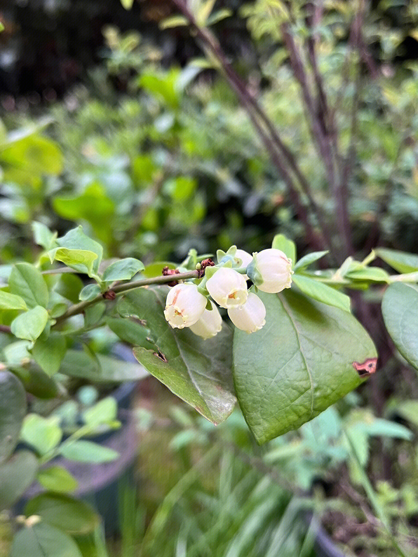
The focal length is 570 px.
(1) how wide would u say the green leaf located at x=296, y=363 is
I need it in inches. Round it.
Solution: 1 in
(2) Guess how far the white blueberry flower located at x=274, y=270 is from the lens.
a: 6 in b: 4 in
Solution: b
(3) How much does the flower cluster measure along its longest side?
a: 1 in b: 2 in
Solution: a
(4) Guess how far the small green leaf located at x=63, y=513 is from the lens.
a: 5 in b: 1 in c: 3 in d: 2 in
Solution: a
